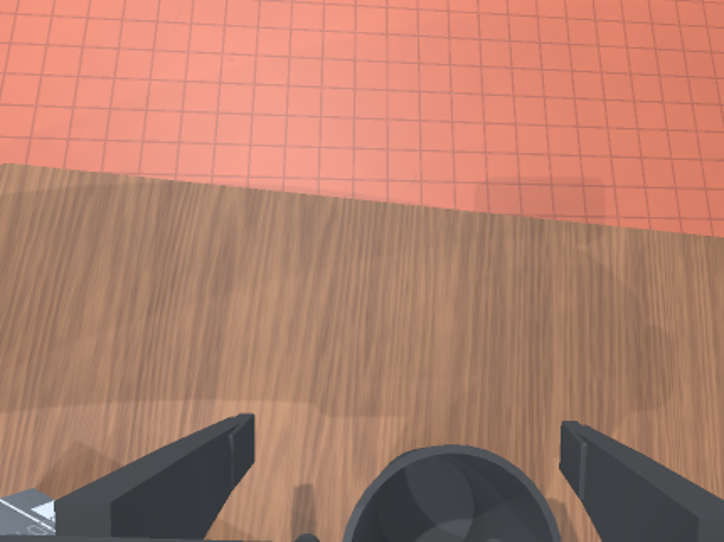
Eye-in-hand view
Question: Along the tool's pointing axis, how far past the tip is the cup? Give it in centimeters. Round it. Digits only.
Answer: 6

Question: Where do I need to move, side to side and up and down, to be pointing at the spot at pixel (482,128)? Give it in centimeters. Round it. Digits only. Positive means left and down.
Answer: -4, -14

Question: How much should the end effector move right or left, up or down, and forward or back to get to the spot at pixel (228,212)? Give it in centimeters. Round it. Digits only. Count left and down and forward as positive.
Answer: 10, -9, 9

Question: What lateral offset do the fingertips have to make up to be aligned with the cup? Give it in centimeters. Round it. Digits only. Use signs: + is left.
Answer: -2

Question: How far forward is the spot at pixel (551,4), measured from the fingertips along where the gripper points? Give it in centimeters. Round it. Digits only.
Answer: 15

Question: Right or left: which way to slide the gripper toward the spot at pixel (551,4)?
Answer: right

